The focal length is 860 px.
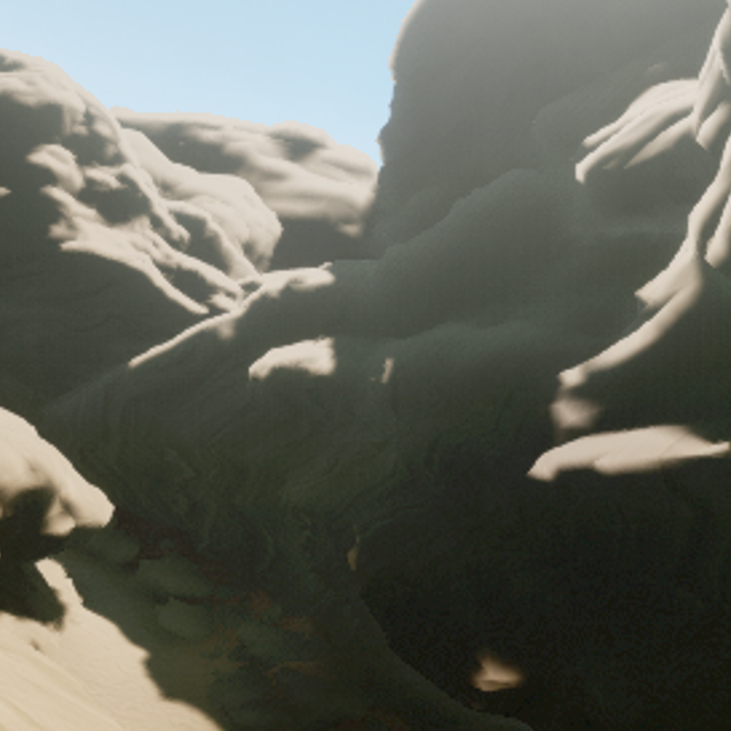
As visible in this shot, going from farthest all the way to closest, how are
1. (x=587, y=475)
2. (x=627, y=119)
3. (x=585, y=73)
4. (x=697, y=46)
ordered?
(x=585, y=73) → (x=697, y=46) → (x=627, y=119) → (x=587, y=475)

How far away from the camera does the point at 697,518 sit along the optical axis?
23199 millimetres

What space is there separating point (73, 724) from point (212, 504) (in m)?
37.6

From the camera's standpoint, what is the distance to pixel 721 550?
2221 cm

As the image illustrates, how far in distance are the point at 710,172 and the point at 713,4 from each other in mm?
24185

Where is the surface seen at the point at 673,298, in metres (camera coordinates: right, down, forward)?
(8.59, -2.08, 26.28)

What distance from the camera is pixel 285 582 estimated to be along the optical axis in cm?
4034

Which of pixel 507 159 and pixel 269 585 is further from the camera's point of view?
pixel 507 159

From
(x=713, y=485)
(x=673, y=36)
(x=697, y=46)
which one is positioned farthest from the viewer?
(x=673, y=36)

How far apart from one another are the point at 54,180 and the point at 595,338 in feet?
106

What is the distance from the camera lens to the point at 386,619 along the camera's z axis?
27510 mm

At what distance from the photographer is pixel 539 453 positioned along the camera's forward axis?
28.7 meters

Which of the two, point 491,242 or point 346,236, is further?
point 346,236

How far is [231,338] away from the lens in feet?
161

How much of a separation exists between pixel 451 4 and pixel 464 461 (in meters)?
57.5

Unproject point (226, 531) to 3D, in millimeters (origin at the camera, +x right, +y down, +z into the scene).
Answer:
(-7213, 8184, 43368)

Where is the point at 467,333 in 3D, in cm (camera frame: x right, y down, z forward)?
(401, -152, 3715)

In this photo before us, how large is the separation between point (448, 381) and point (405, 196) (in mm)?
42749

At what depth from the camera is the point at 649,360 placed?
27.1 metres

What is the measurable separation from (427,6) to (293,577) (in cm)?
5749

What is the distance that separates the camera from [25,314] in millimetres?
51837

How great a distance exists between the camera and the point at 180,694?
3143 centimetres

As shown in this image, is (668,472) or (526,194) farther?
(526,194)
